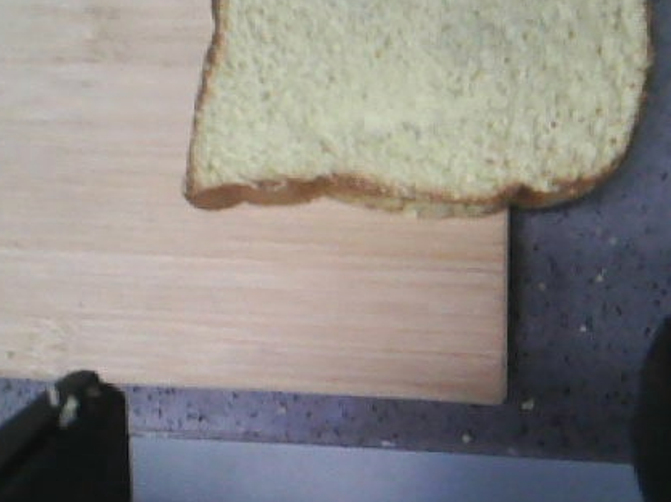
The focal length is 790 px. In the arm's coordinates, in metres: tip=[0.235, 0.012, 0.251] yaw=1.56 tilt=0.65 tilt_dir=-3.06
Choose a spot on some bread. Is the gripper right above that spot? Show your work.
Bread: at (426, 52)
Going straight down, the gripper lands at: (407, 430)
Offset right in the image ≈ 0.011 m
Offset up in the image ≈ 0.115 m
Image right, in the arm's axes = (cos(yaw), sin(yaw)) = (cos(1.56), sin(1.56)) = (0.011, 1.000)
Image up, in the arm's axes = (-sin(yaw), cos(yaw)) = (-1.000, 0.011)
Move = offset right × image right + offset up × image up = 0.011 × (0.011, 1.000) + 0.115 × (-1.000, 0.011) = (-0.115, 0.012) m
Goal = tip + move = (0.235, 0.012) + (-0.115, 0.012) = (0.120, 0.024) m
Length of the move = √((-0.115)² + 0.012²) = 0.116 m
Lined up (within 0.02 m)? 0.116 ≥ 0.02, so no
